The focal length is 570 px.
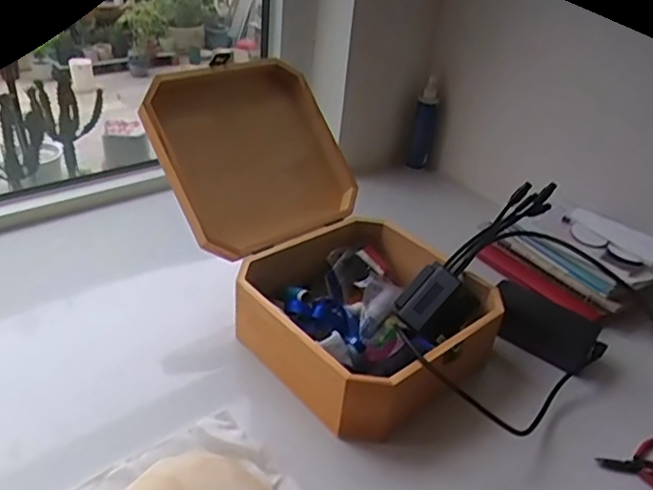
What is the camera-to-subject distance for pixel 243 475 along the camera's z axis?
17.89 inches

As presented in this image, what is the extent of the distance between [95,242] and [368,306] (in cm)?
43.8

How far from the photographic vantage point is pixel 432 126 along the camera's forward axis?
3.556ft

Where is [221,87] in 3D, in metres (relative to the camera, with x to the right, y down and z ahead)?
(-0.140, -0.210, 0.764)

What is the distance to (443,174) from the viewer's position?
1.13 meters

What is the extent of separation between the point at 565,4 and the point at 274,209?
42.0 cm

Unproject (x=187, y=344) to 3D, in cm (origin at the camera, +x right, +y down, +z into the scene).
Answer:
(-22.3, 16.0, 92.0)

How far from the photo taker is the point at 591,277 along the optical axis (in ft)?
2.57

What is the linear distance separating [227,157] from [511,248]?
17.30 inches

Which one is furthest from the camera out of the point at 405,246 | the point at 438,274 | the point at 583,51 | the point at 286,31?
the point at 286,31

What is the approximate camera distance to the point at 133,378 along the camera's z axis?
3.169 ft

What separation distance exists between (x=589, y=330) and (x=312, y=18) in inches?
26.81

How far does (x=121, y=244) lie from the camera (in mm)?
863

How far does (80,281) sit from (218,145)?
328mm

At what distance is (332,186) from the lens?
0.81m

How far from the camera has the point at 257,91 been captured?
788 millimetres

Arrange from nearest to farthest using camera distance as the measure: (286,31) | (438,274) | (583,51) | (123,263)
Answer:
(583,51) → (438,274) → (123,263) → (286,31)

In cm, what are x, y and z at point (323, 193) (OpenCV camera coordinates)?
(-0.4, -7.2, 80.4)

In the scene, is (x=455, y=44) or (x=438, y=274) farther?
(x=455, y=44)

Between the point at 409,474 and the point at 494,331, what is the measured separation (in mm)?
191

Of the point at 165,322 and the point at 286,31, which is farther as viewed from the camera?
the point at 286,31

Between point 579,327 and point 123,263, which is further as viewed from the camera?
point 123,263

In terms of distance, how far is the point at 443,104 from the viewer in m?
1.06
